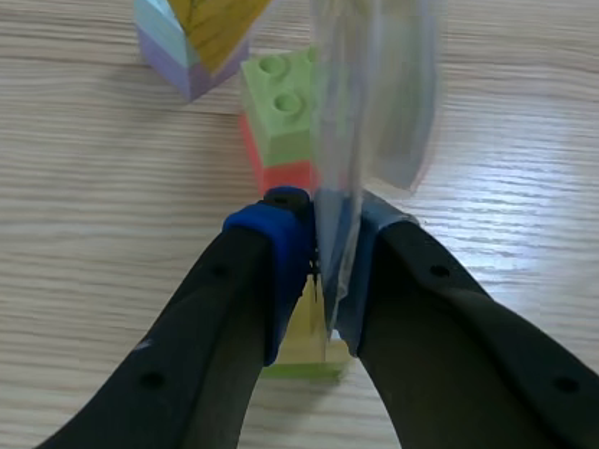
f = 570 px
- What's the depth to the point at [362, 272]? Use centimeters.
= 11.9
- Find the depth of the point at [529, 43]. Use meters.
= 0.248
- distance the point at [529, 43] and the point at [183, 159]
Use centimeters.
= 15.9
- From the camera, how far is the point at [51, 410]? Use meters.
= 0.168
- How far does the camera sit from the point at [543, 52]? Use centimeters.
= 24.6
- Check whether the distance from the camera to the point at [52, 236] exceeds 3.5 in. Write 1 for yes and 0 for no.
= 1
